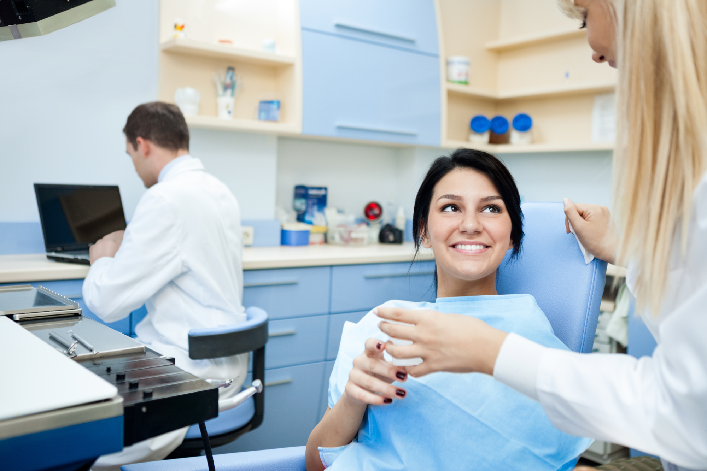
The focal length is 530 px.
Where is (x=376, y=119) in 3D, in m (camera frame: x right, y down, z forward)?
(0.13, -0.64, 2.94)

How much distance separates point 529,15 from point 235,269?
271 cm

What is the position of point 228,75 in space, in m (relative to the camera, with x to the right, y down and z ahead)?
(-0.62, -0.79, 2.64)

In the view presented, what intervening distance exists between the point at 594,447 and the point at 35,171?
281 cm

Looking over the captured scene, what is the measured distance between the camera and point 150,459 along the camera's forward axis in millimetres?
1462

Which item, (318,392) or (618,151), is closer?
(618,151)

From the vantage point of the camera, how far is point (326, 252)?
2.66 metres

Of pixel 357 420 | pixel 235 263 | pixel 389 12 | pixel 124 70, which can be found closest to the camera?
pixel 357 420

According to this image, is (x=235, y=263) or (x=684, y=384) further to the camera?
(x=235, y=263)

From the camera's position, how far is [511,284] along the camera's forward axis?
1304 mm

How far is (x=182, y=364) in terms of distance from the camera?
165cm

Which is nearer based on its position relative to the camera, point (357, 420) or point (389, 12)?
point (357, 420)

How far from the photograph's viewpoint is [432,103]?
3117 mm

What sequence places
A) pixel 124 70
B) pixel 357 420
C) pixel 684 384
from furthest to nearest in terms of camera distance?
pixel 124 70 → pixel 357 420 → pixel 684 384

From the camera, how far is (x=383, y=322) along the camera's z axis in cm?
82

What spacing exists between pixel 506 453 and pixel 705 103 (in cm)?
66

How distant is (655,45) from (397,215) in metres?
2.68

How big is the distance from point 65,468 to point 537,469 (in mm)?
762

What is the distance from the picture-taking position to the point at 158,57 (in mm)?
2516

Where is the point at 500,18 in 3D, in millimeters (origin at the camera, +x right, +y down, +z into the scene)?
(1018, -1502, 3688)

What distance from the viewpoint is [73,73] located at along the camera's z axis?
7.66 ft

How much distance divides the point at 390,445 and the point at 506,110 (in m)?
3.14

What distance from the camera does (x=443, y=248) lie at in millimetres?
1219
